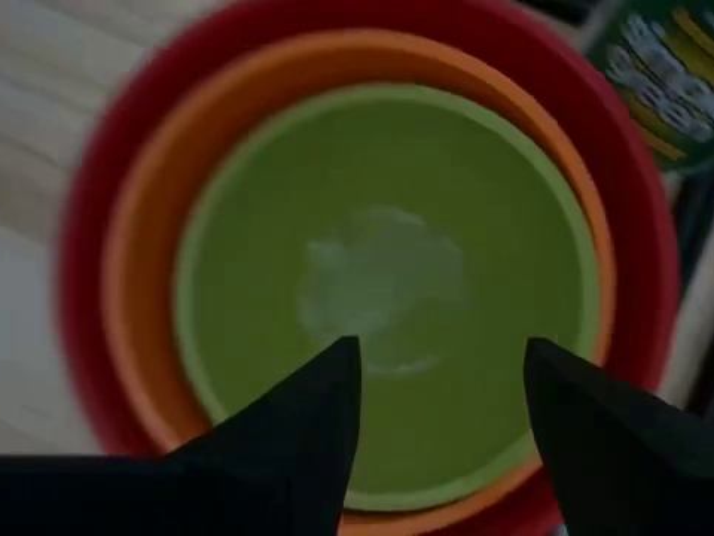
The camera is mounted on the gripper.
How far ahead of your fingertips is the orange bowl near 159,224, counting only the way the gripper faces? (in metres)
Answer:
Around 0.117m forward.
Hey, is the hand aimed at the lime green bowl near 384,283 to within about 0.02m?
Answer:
no
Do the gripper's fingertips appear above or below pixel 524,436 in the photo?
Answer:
The gripper's fingertips appear above pixel 524,436 in the photo.
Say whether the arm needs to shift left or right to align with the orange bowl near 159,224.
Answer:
It's left for the orange bowl near 159,224.
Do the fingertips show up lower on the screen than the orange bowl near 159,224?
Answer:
Yes.
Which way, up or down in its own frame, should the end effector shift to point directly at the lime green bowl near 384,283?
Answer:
Move down.
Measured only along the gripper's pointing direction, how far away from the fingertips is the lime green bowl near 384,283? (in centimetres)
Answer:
Still 15.4cm.
